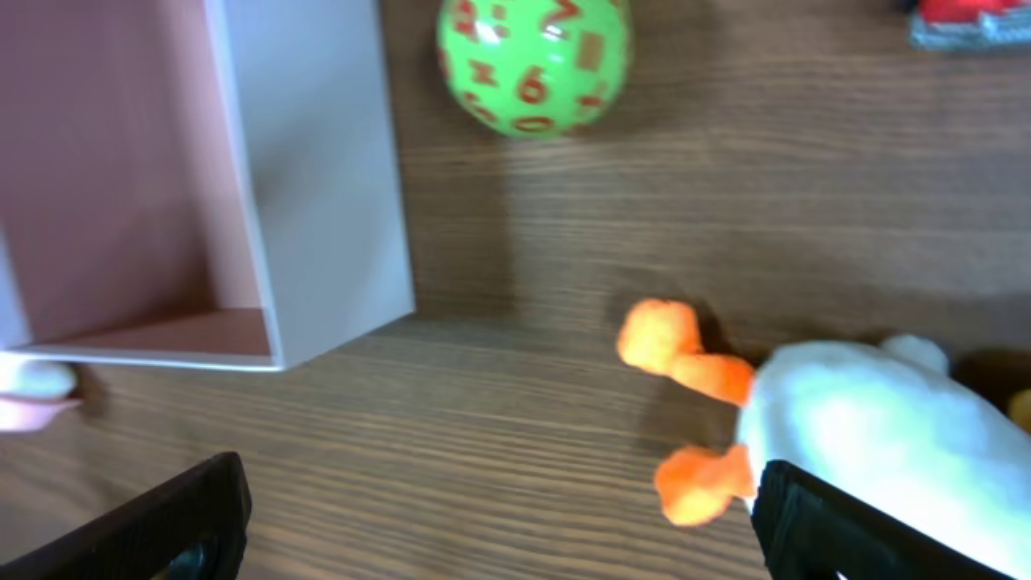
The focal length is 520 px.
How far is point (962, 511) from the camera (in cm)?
13.5
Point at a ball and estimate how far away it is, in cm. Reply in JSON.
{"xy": [532, 66], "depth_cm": 15.9}
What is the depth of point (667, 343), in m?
0.20
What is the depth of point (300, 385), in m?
0.31
